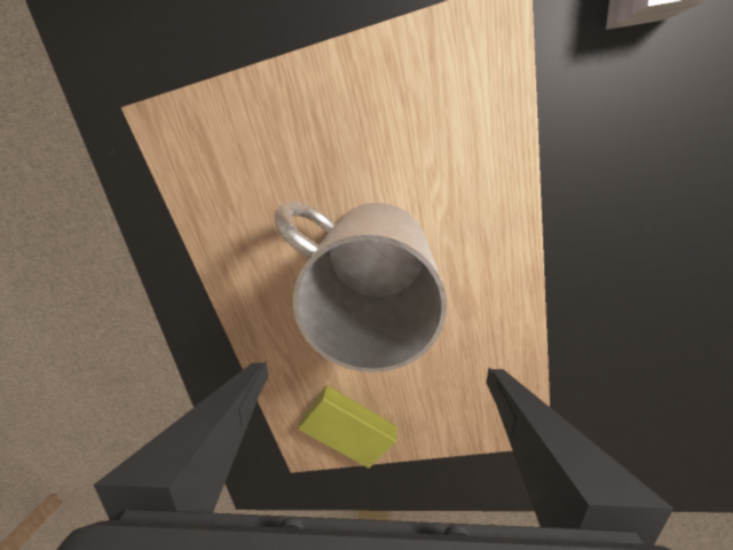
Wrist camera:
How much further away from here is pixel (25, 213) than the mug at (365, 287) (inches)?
35.9
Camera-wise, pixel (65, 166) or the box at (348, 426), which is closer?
box at (348, 426)
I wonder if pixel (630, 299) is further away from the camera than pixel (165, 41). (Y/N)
Y.
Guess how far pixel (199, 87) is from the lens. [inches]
9.5
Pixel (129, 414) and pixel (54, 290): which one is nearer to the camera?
pixel (54, 290)
